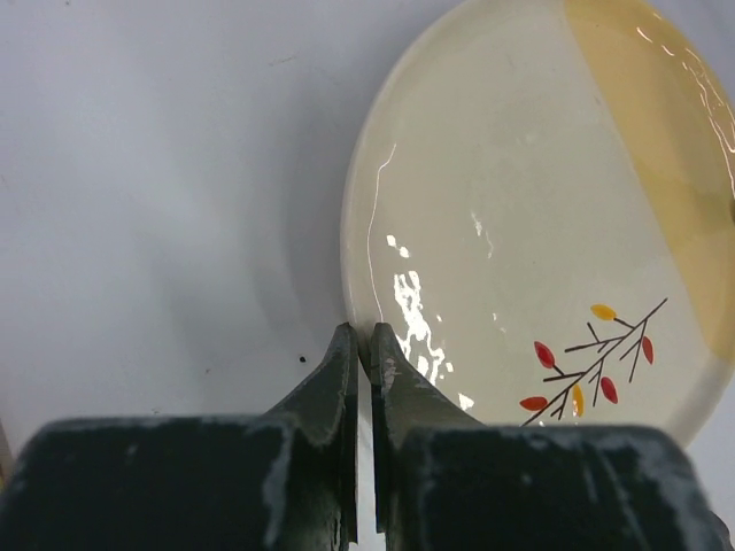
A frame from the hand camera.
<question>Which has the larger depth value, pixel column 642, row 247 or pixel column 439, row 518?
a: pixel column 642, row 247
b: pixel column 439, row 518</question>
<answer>a</answer>
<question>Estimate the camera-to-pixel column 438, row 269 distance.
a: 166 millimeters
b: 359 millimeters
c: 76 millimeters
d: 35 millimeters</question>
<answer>a</answer>
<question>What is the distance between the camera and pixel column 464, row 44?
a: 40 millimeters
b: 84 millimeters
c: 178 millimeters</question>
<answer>c</answer>
